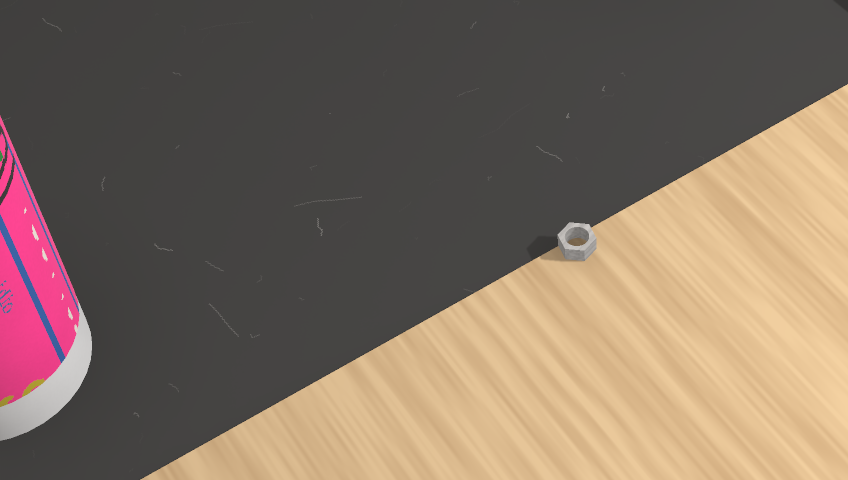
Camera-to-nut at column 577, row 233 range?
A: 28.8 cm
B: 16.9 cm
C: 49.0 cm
C: 49.0 cm
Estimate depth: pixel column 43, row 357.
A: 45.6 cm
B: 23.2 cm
A: 45.6 cm
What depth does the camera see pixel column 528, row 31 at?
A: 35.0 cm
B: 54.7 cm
B: 54.7 cm
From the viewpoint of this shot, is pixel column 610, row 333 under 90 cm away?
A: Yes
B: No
A: Yes
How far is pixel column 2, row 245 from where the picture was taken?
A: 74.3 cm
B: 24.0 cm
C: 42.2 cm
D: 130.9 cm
C: 42.2 cm
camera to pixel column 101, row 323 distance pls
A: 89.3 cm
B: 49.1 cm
B: 49.1 cm
